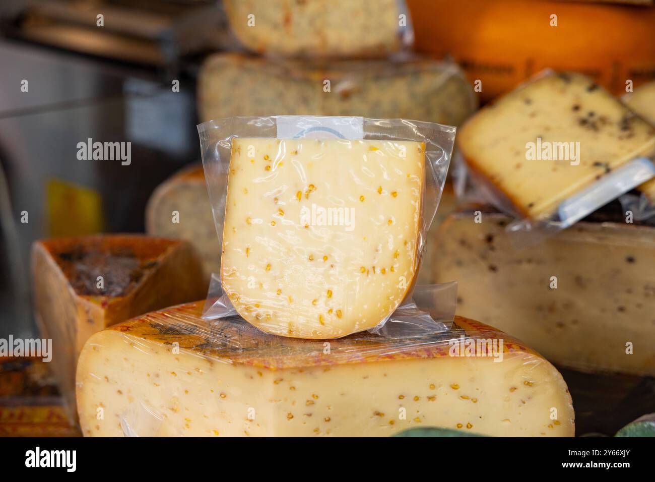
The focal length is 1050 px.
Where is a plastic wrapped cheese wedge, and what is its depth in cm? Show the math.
Position in the image: (312, 380)
Endpoints: (80, 376), (564, 388)
Span in the image = √((564 − 80)² + (388 − 376)²) = 484 px
Real span ≈ 26.0 cm
Depth = focal length × real span ÷ span in the image = 1050 × 26.0 ÷ 484 = 56.4 cm
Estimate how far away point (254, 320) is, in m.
0.573
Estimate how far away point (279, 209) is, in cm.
55.6
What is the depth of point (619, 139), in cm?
73.5
